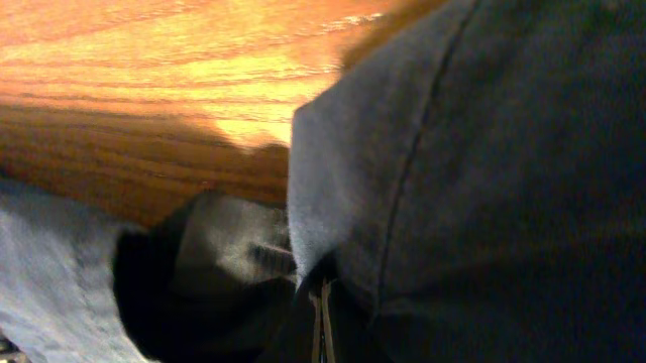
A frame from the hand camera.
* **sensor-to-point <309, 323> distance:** 66 mm.
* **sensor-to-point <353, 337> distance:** 60 mm.
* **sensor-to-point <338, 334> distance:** 61 mm.
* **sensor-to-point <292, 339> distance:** 60 mm.
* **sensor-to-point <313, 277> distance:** 89 mm.
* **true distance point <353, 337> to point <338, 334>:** 3 mm.
